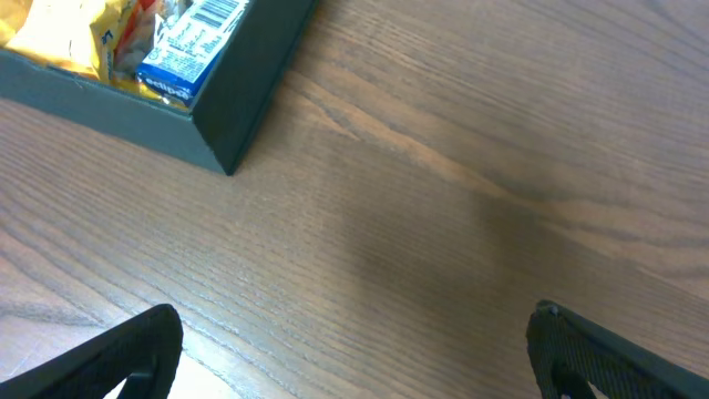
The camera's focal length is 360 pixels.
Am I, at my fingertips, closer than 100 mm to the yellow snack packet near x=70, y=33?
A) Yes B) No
B) No

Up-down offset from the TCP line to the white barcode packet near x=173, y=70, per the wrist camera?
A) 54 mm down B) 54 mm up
B) 54 mm up

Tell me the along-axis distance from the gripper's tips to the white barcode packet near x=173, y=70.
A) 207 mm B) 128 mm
B) 128 mm

